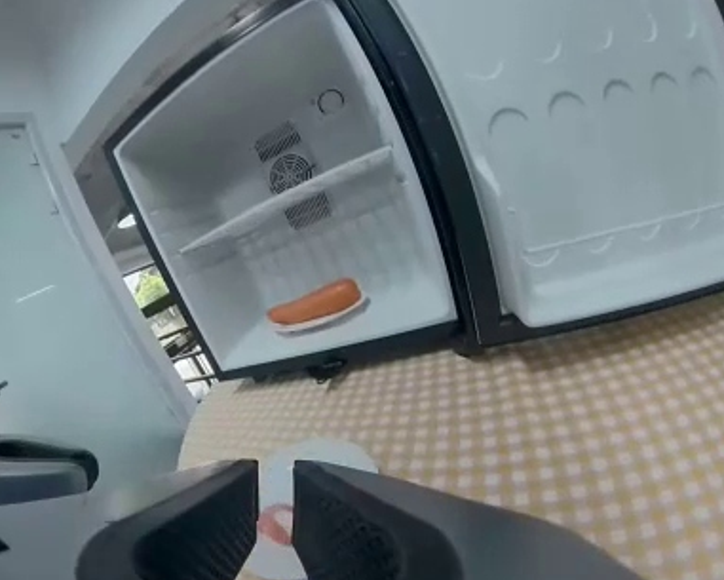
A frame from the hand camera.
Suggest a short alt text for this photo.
Gripper facing an open mini fridge
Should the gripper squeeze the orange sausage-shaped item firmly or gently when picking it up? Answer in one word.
Gently
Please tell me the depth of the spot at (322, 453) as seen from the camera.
27.6 cm
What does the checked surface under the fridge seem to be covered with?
It seems to be covered with a fabric or vinyl tablecloth.
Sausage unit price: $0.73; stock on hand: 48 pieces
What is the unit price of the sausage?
The unit price of the sausage is $0.73.
